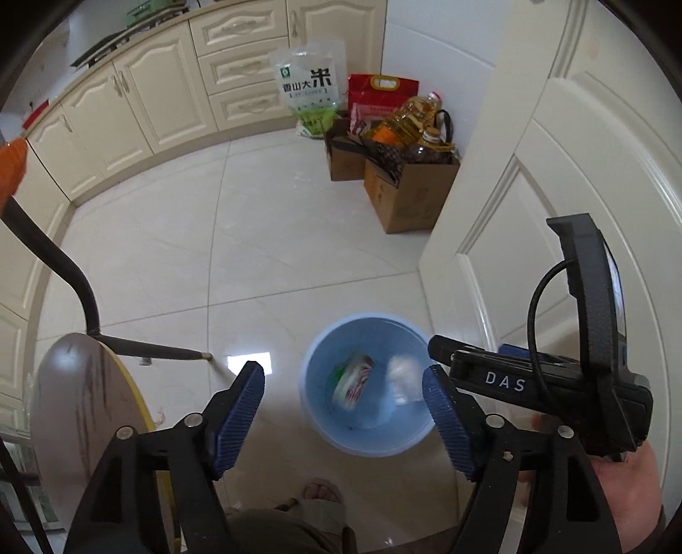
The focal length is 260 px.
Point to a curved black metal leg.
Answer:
(64, 272)

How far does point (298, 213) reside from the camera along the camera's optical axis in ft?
3.17

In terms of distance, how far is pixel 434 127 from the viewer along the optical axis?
0.66 metres

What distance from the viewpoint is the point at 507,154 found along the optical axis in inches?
12.33

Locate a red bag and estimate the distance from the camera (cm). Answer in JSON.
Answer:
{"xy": [379, 96], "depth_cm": 77.1}

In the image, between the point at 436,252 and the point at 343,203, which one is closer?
the point at 436,252

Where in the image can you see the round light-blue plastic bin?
(315, 408)

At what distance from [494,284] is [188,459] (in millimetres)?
496

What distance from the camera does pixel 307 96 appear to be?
991mm

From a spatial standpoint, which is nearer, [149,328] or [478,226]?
[478,226]

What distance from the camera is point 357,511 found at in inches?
21.06

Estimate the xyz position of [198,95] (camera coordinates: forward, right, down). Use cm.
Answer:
(91.7, -69.2, -94.9)

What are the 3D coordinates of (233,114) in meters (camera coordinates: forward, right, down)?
(1.080, -0.550, -0.896)

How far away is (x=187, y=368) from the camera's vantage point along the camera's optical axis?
0.72 m

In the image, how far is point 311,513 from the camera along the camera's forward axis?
461 mm

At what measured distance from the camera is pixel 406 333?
563mm

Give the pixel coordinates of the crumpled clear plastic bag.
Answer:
(403, 377)

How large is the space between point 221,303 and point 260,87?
1024 millimetres

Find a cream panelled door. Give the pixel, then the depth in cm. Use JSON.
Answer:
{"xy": [554, 191], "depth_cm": 23.9}

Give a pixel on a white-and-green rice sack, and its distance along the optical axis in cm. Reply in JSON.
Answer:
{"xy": [309, 93], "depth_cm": 97.7}

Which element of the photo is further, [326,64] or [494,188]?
[326,64]

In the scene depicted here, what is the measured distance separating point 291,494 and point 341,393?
327mm

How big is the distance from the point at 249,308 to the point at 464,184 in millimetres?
683
